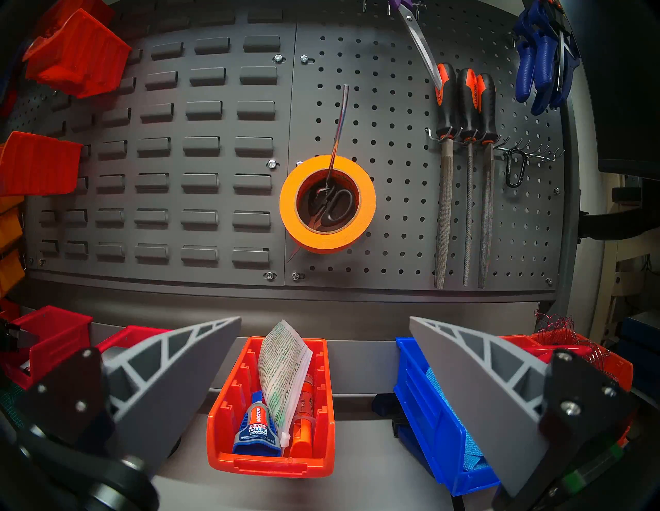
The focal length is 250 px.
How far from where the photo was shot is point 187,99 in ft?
1.02

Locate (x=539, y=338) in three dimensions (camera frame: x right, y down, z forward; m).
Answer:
(0.344, 0.137, 0.349)

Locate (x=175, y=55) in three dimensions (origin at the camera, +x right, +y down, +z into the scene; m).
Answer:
(-0.217, -0.287, 0.303)

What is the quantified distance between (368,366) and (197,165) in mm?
360

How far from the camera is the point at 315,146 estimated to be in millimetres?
331

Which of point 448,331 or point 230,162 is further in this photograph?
point 230,162

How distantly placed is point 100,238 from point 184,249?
140mm

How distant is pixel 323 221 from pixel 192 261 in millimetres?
194

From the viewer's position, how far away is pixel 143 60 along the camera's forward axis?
0.981ft

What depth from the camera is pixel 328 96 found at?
1.064 feet

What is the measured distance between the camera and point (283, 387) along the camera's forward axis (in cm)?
21.6

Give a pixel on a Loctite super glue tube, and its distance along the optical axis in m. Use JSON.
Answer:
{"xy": [255, 432], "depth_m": 0.204}

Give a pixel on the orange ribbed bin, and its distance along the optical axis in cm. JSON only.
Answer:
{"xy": [271, 461], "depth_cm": 18.0}

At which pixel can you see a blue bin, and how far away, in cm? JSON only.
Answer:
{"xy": [436, 410], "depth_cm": 22.4}

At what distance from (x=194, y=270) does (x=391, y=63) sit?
405mm

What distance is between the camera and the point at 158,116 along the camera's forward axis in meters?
0.31

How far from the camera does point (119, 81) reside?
0.30 meters

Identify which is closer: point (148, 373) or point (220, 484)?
point (148, 373)

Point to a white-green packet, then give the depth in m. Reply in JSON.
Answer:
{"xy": [285, 364], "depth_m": 0.231}

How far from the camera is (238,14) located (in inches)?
11.82
